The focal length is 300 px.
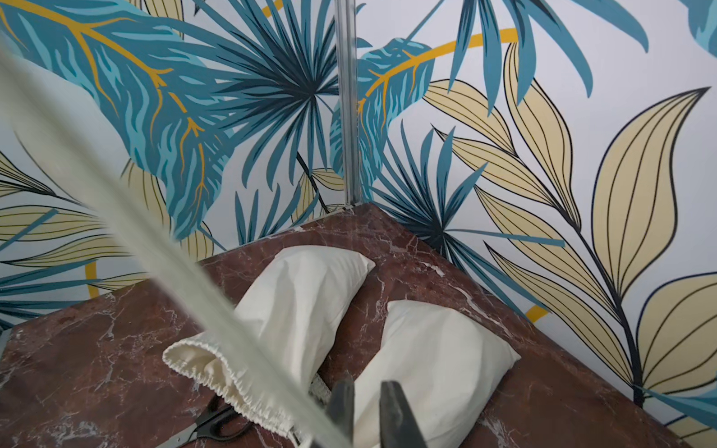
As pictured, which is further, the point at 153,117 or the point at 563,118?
the point at 153,117

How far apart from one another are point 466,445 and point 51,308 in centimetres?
75.1

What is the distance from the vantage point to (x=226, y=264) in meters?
0.622

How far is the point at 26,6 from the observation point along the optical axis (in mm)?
421

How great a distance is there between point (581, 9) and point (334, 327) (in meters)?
0.463

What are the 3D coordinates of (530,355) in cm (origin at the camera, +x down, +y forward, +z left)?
(17.9, 43.5, -25.0)

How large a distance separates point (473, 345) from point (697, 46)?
0.343m

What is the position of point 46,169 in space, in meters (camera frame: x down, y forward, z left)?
(-0.082, 0.502, 0.502)

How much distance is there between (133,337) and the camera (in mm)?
485

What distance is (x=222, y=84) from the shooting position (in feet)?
1.913

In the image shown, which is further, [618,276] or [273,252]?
[273,252]

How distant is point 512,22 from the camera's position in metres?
0.388

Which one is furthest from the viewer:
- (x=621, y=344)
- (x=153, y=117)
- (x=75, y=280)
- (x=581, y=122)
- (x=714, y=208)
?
(x=75, y=280)

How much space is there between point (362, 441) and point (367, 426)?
0.50 inches

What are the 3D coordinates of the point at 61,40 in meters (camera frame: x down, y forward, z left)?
(-0.248, 0.450, 0.431)

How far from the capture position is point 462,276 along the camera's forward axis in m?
0.571

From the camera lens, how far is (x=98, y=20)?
46.2 cm

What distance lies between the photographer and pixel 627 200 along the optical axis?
1.113ft

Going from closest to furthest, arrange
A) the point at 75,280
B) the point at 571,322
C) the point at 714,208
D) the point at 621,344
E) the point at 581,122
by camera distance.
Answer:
the point at 714,208 < the point at 581,122 < the point at 621,344 < the point at 571,322 < the point at 75,280

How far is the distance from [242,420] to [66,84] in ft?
1.731

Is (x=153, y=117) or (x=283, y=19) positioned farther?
(x=283, y=19)

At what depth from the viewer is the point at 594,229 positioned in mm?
375

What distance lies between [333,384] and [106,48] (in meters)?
0.581
